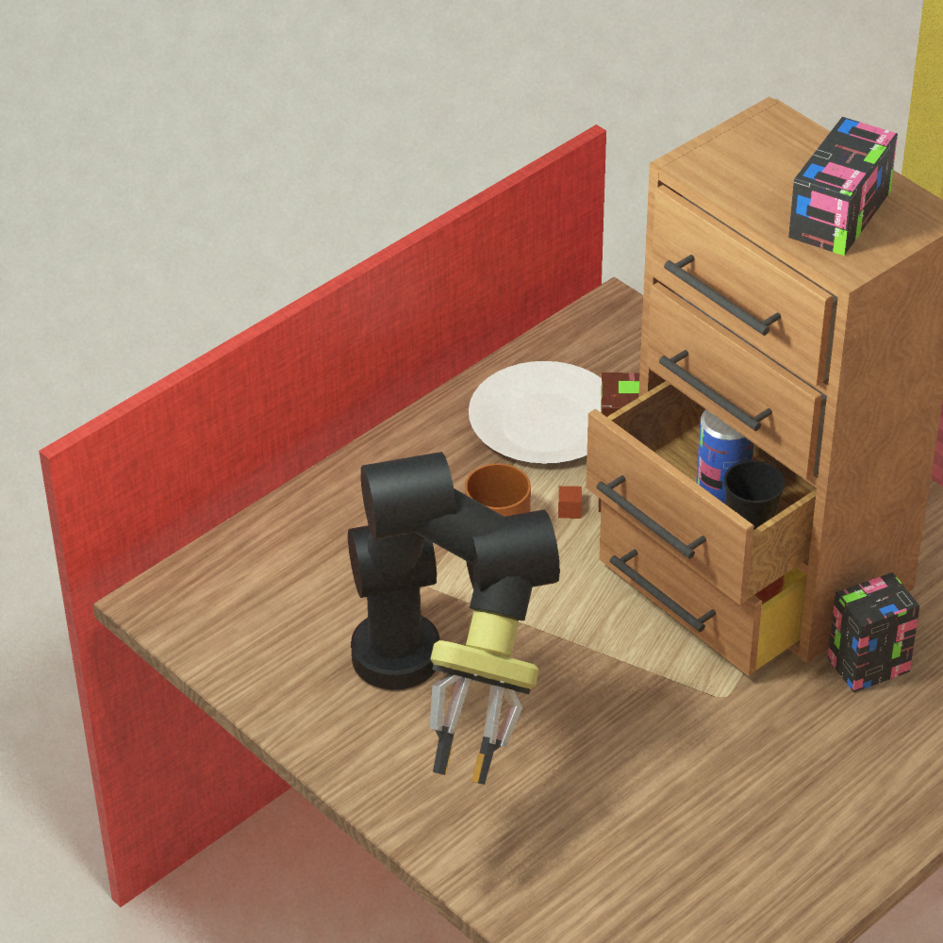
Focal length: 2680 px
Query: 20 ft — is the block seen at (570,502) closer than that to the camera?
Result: Yes
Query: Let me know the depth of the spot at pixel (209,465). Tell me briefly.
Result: 11.4 ft.
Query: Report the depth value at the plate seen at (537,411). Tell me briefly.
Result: Estimated at 11.9 ft.
